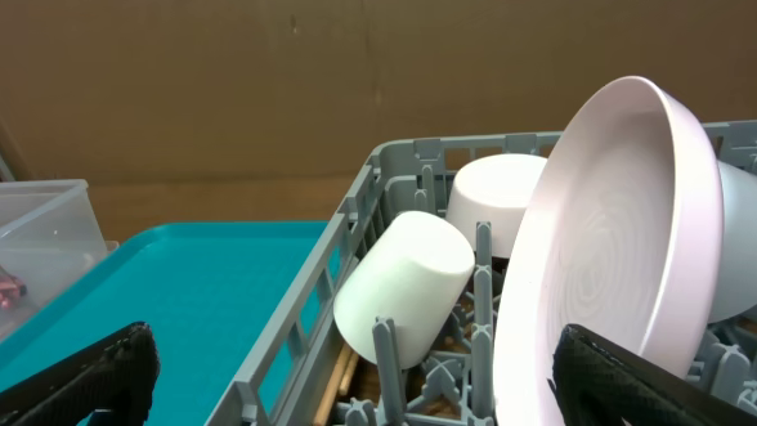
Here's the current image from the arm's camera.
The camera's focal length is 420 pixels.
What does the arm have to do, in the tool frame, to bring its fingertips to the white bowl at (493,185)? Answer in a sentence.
Go 11.3 cm to the right, 6.7 cm down and 24.4 cm forward.

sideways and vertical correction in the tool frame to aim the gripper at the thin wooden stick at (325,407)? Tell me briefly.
Go 1.9 cm to the left and 15.8 cm down.

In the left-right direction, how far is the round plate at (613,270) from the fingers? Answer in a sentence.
Seen from the wrist camera, the round plate at (613,270) is offset from the fingertips by 12.9 cm to the right.

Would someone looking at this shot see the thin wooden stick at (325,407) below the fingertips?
Yes.

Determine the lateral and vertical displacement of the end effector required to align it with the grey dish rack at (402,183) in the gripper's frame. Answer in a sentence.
Move the gripper 5.2 cm to the right and 11.5 cm down.

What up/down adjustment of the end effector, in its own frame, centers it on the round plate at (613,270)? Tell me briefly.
Shift 5.0 cm down.

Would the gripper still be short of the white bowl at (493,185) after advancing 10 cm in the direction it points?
Yes

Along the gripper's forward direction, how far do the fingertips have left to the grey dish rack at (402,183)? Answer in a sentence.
Along the gripper's pointing direction, the grey dish rack at (402,183) lies ahead of the fingertips by 36.2 cm.

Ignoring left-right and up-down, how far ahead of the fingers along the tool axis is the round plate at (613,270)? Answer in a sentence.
The forward distance from the fingertips along the gripper's pointing direction to the round plate at (613,270) is 10.1 cm.

